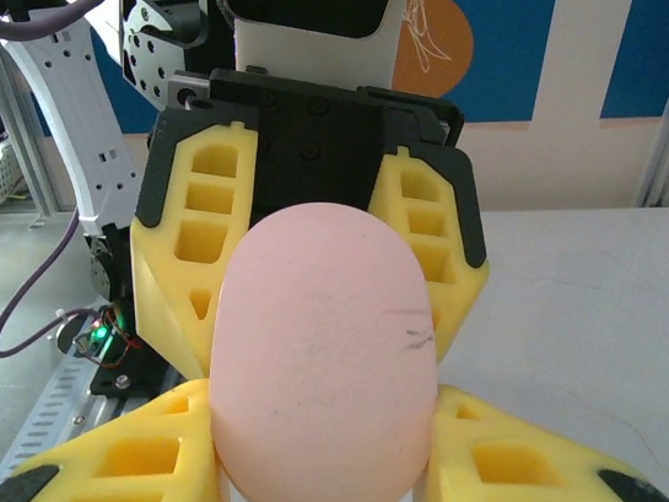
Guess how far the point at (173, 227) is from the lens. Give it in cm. 10.6 centimeters
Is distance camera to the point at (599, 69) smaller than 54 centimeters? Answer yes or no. no
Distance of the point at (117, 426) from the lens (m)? 0.074 meters
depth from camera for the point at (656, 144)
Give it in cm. 78.5 centimeters
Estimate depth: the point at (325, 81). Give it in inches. 6.1 inches
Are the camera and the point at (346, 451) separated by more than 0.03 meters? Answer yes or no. yes
